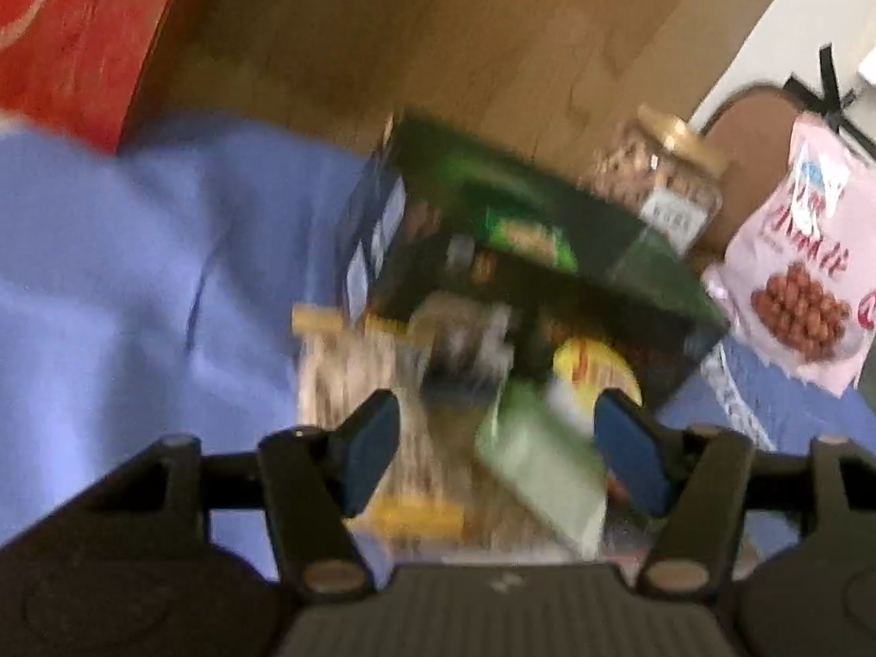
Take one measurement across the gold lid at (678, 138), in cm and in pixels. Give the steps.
Physical size ≈ 8.5 cm
Opposite edges: (638, 107), (723, 174)
Size in the image = √((723 - 638)² + (174 - 107)²) = 108 px
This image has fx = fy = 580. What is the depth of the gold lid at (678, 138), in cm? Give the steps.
Depth = focal length × physical size / size in the image = 580 × 8.5 / 108 = 45.6 cm
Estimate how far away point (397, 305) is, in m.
0.238
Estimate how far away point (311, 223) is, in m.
0.319
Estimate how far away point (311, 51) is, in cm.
37.9
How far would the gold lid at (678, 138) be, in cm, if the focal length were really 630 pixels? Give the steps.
Depth = focal length × physical size / size in the image = 630 × 8.5 / 108 = 49.6 cm
